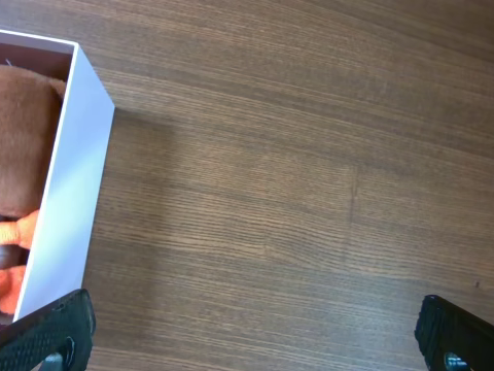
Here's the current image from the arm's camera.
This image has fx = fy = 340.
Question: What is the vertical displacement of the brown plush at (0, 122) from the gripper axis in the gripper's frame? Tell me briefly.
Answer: Looks like 0.022 metres up.

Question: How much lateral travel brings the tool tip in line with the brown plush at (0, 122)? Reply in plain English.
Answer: 0.160 metres left to line up with the brown plush at (0, 122).

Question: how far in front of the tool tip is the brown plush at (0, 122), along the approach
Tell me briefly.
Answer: That'd be 0.126 metres.

